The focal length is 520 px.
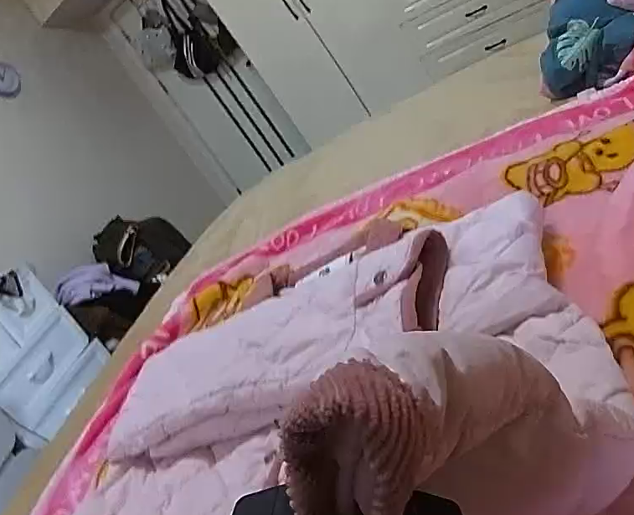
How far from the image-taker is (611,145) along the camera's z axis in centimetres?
56.5

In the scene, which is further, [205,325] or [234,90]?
[234,90]

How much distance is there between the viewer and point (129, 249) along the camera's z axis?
8.203 ft

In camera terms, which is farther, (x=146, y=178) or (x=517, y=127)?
(x=146, y=178)

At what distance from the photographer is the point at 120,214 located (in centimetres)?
291.6

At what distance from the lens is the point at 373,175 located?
114.0cm

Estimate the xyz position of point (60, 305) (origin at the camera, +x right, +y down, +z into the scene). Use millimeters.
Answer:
(-1073, 170, 1955)

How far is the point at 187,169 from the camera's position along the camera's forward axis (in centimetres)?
370.3

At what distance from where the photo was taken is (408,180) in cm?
89.5

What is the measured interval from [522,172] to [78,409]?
98.3cm

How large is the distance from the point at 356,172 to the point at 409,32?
5.509ft

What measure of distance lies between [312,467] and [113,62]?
397.7 centimetres

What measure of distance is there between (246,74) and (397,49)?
4.032 ft

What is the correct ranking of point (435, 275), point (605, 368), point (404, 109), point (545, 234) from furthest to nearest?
point (404, 109) → point (545, 234) → point (435, 275) → point (605, 368)

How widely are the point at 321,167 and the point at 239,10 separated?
160.8cm

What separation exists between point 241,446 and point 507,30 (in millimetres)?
2645

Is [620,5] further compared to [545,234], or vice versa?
[620,5]

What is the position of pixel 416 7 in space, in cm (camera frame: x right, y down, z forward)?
(50.2, -134.7, 247.1)

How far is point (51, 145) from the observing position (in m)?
2.627

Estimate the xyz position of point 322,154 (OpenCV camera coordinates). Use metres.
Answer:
(0.015, -0.360, 1.770)

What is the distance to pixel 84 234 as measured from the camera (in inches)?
102.76

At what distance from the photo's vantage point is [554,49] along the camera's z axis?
33.06 inches

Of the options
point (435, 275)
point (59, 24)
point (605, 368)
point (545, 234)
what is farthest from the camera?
point (59, 24)
